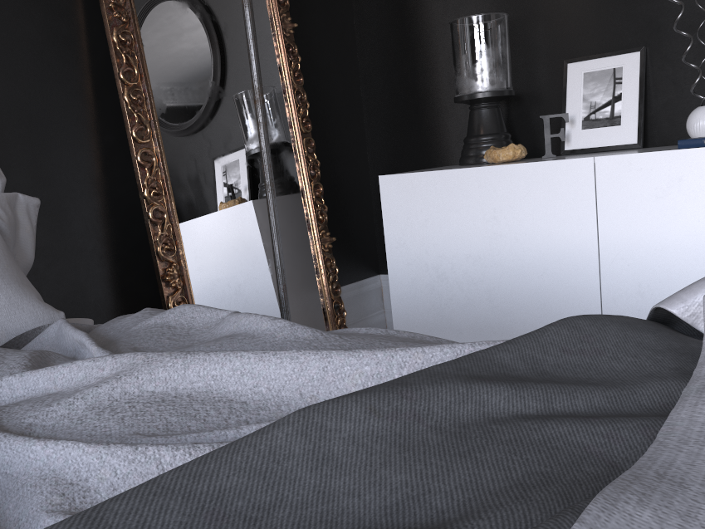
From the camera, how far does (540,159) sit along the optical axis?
2.96 metres

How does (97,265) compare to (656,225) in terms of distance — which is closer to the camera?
(656,225)

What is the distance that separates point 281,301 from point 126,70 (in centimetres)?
101

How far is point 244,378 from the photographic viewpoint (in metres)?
0.94

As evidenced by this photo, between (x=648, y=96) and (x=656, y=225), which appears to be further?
(x=648, y=96)

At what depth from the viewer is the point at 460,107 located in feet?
11.7

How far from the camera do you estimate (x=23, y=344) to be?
161 cm

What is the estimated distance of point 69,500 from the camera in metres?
0.70

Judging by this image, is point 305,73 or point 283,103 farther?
point 305,73

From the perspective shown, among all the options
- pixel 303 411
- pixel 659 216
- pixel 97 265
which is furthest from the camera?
pixel 97 265

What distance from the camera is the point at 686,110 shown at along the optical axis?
2.97 meters

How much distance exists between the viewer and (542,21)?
326 cm

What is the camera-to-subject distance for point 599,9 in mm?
3108

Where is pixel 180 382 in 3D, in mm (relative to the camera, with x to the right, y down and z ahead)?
(-219, 150, 930)

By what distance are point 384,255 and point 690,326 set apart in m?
2.90

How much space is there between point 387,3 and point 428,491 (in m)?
3.50

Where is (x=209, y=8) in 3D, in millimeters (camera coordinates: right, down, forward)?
(-578, -1034, 3005)

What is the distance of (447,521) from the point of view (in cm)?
51

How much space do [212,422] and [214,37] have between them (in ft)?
8.04

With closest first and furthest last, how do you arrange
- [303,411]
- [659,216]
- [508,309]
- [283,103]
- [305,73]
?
1. [303,411]
2. [659,216]
3. [508,309]
4. [283,103]
5. [305,73]

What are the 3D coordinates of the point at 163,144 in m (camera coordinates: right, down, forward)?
(-0.71, -0.45, 2.77)

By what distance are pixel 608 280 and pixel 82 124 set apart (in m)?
1.95

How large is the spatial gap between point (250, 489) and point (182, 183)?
2375mm
